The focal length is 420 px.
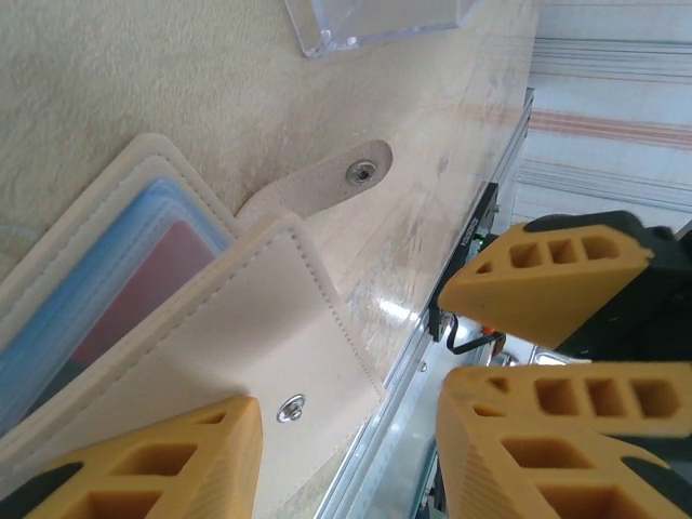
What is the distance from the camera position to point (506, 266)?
0.144m

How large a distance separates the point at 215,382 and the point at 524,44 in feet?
1.665

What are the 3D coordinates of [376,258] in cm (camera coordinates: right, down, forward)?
(2.0, 0.1, 24.4)

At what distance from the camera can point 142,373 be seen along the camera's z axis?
0.239ft

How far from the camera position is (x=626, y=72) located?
1.767 ft

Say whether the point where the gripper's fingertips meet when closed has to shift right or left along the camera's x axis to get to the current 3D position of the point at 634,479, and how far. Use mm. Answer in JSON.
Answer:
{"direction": "right", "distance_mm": 40}

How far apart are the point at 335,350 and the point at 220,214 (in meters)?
0.052

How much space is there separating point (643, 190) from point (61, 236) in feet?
2.495

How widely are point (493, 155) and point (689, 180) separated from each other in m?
0.343

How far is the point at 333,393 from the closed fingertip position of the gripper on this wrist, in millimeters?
27

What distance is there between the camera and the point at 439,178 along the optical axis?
12.29 inches

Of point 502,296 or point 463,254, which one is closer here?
point 502,296

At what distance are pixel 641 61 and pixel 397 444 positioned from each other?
54.6 centimetres

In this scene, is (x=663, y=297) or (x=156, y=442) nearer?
(x=156, y=442)

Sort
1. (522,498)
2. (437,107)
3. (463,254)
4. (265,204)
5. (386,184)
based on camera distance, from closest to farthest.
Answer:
(522,498) → (265,204) → (386,184) → (437,107) → (463,254)

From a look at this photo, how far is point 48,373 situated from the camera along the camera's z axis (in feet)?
0.288

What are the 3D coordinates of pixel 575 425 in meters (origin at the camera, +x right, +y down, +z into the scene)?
(0.041, 0.030, 0.073)

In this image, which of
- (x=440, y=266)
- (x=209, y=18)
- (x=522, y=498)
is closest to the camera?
(x=522, y=498)

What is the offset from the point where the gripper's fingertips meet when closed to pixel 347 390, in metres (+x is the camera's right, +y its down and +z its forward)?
(0.001, 0.006, 0.032)

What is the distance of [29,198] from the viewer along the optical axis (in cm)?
7.8

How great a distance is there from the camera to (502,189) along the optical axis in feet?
1.905

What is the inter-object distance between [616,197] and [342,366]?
0.707 m

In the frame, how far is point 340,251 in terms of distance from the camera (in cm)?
19.9

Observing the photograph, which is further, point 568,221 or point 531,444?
point 568,221

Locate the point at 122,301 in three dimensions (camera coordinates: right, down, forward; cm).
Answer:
(-5.2, 1.1, 10.0)

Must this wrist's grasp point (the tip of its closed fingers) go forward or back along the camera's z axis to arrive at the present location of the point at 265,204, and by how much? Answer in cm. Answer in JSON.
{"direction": "forward", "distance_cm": 4.1}

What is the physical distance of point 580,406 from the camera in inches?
4.34
